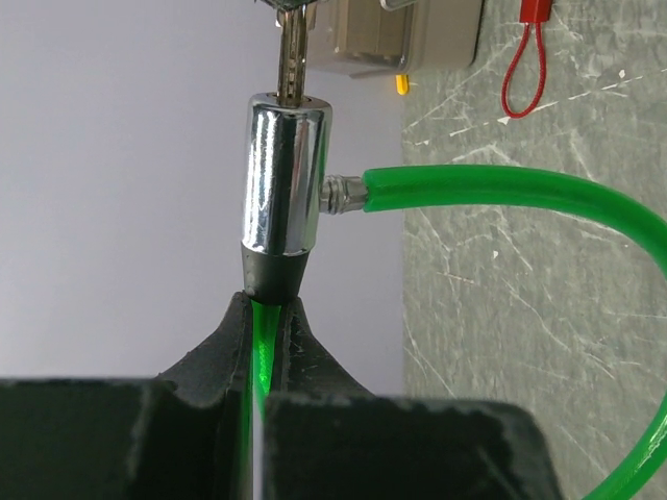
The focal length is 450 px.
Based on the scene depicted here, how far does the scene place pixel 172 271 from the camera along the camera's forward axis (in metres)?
0.767

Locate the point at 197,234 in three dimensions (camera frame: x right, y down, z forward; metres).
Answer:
(-0.240, -0.026, 0.775)

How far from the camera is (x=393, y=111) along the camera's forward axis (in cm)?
86.9

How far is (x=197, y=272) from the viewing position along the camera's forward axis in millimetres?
781

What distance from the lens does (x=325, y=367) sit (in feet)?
0.287

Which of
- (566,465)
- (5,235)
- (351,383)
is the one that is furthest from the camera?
(5,235)

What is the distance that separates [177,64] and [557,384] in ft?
2.398

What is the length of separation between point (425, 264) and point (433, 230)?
6.3 cm

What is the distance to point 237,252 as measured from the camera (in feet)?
2.626

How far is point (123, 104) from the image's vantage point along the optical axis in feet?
2.352

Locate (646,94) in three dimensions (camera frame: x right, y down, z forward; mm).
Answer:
(284, -142, 434)

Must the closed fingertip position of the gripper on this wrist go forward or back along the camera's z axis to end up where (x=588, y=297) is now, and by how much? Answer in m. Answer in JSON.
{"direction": "forward", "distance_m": 0.354}

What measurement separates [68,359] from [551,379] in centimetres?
73.0

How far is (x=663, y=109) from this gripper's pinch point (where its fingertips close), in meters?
0.435

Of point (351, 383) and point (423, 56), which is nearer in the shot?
point (351, 383)

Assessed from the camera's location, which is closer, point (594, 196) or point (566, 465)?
point (594, 196)

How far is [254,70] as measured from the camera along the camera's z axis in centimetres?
78.1

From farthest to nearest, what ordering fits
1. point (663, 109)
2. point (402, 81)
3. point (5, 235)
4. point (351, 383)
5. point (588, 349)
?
point (402, 81) → point (5, 235) → point (588, 349) → point (663, 109) → point (351, 383)

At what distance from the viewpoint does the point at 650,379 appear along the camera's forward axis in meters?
0.442

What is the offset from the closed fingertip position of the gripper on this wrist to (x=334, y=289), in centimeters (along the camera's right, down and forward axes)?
(1.9, 5.6, 71.8)

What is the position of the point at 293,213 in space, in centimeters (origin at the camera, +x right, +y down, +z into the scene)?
(-1.1, -1.0, 11.7)

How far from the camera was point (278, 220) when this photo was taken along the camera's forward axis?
116 mm

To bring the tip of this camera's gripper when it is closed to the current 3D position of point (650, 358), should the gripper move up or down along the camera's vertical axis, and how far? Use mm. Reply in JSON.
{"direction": "down", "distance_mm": 83}

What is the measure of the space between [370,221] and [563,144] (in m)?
0.404

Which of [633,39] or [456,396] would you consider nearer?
[633,39]

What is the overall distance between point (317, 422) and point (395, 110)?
0.889m

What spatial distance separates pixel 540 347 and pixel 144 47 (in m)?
0.741
